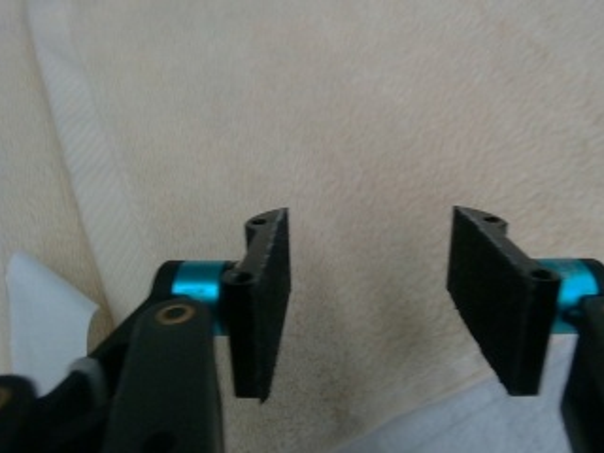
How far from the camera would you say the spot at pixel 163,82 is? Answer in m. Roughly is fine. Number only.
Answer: 0.17
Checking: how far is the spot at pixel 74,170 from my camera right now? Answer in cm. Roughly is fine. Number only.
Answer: 15
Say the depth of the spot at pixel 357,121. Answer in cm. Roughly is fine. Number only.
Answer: 16
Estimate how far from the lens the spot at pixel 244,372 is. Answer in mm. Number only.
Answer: 74
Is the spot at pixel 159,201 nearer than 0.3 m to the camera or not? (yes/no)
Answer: Yes.
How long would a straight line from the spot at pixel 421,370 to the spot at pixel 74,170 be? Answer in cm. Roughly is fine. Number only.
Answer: 14
